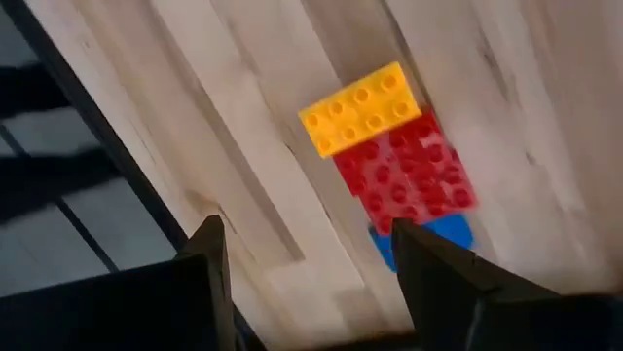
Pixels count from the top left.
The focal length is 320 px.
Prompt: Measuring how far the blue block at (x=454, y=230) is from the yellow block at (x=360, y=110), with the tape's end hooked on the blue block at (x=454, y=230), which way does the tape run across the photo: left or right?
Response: Left.

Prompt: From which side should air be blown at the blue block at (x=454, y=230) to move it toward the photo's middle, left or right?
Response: Right.

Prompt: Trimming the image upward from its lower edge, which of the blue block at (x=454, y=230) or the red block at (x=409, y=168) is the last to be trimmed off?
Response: The red block.

